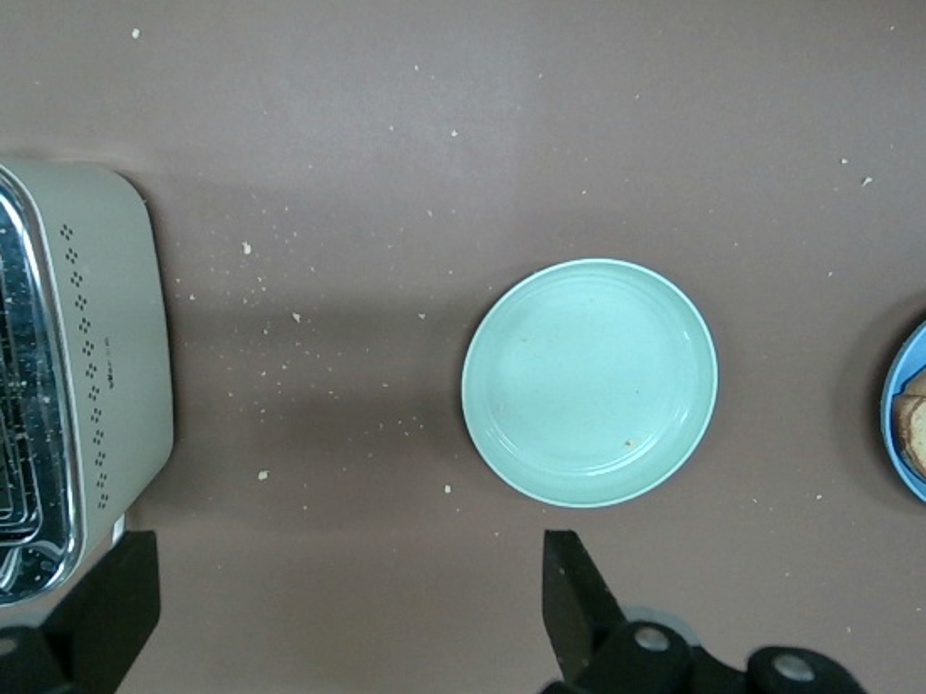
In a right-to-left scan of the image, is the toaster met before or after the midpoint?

after

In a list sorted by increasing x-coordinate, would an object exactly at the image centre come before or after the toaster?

after

